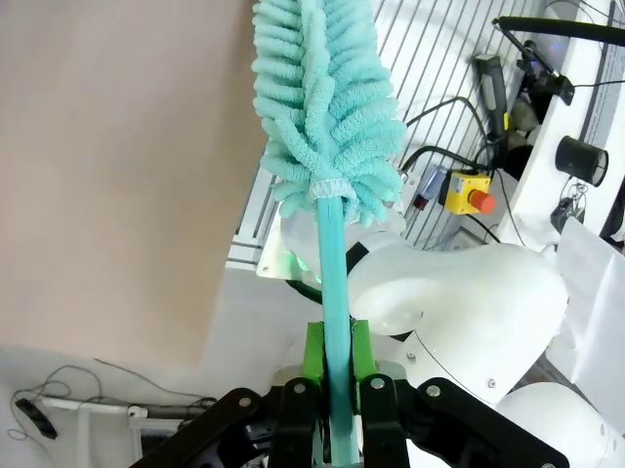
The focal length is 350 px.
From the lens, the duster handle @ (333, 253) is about 12.9 centimeters away.
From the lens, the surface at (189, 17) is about 26.1 centimeters away.
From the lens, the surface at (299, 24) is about 13.6 centimeters away.
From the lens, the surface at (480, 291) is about 28.2 centimeters away.
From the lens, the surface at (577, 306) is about 57.6 centimeters away.
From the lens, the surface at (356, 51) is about 13.6 centimeters away.
